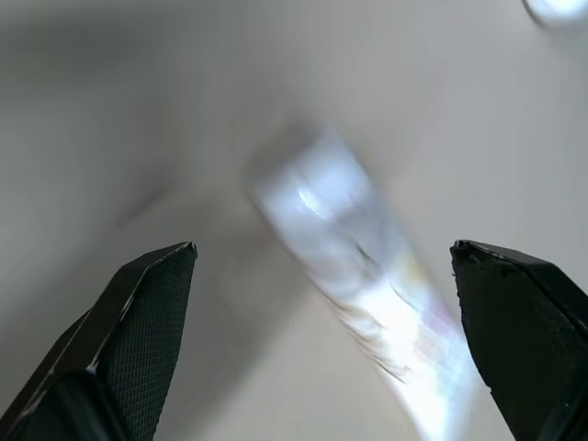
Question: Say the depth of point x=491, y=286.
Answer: 82 millimetres.

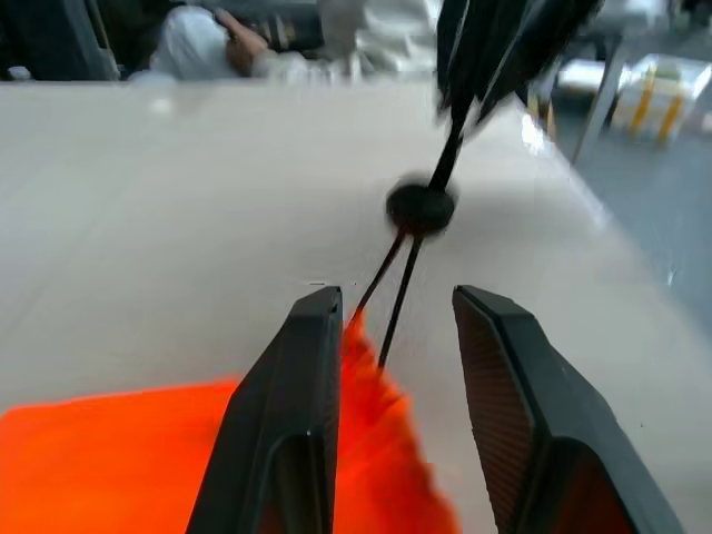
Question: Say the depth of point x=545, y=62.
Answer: 98 millimetres.

